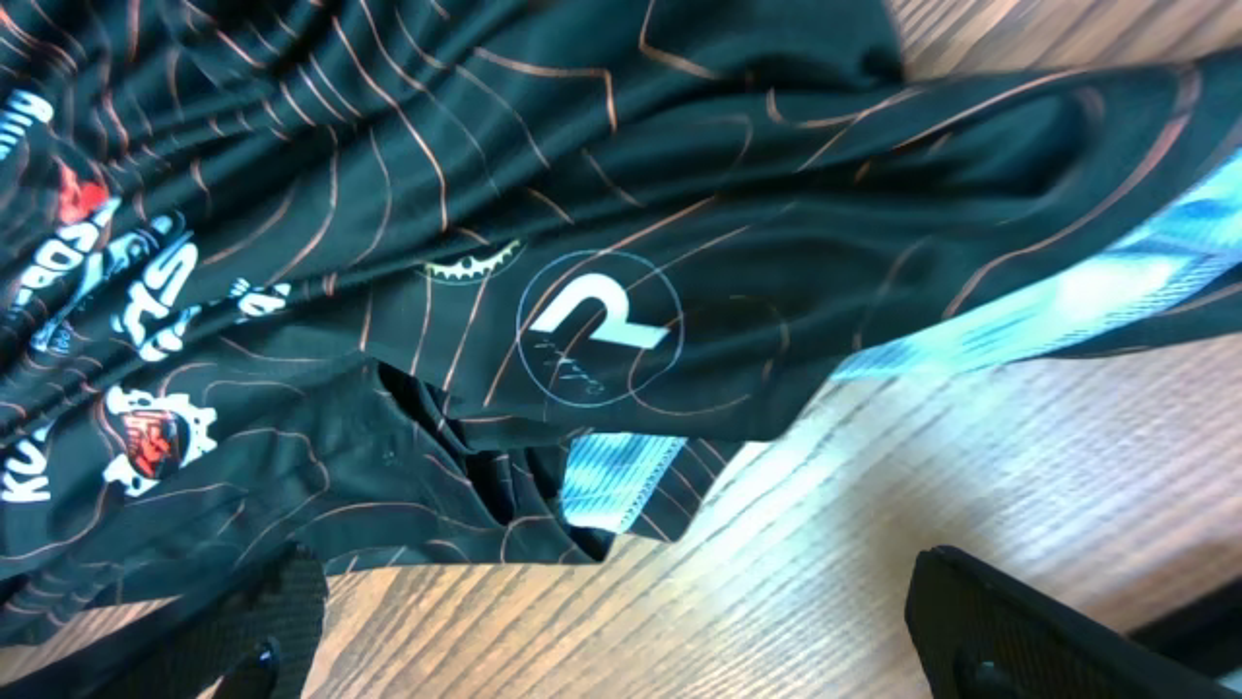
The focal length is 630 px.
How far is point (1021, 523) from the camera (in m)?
0.209
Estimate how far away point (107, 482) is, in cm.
21.2
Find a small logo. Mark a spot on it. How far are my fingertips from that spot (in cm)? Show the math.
Where the fingertips would meet: at (614, 578), depth: about 9.5 cm
Small logo: at (602, 340), depth: about 17.1 cm
Ahead = object depth - fingertip depth = 17.1 - 9.5 = 7.6 cm
Right of the fingertips: about -0.3 cm
Down from the fingertips: about -3.7 cm
Straight-line distance = sqrt(ahead^2 + right^2 + down^2) = sqrt(7.6^2 + (-0.3)^2 + (-3.7)^2) = 8.5 cm
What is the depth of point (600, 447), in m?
0.206
